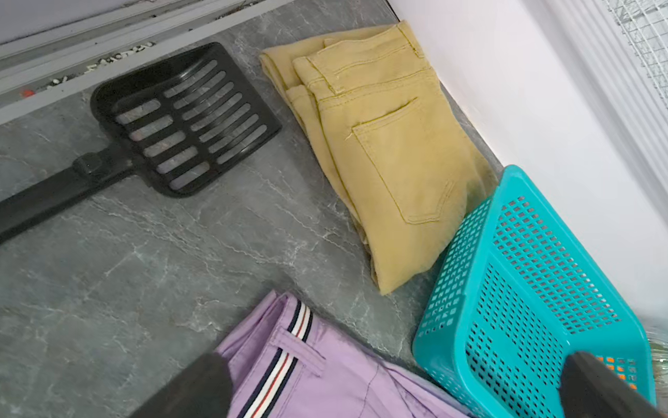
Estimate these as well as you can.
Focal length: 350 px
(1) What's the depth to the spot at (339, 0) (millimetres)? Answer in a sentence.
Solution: The spot at (339, 0) has a depth from the camera of 481 mm.
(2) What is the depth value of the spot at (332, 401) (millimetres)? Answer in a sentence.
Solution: Relative to the camera, the spot at (332, 401) sits at a depth of 306 mm.
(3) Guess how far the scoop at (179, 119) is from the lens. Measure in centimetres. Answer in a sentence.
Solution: The range from the camera to the scoop at (179, 119) is 32.3 cm.
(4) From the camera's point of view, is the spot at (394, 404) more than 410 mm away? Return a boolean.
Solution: False
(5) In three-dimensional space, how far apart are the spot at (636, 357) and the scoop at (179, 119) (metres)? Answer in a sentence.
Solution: Taking depth into account, the spot at (636, 357) and the scoop at (179, 119) are 0.636 m apart.
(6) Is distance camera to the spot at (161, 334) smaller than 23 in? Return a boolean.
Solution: True
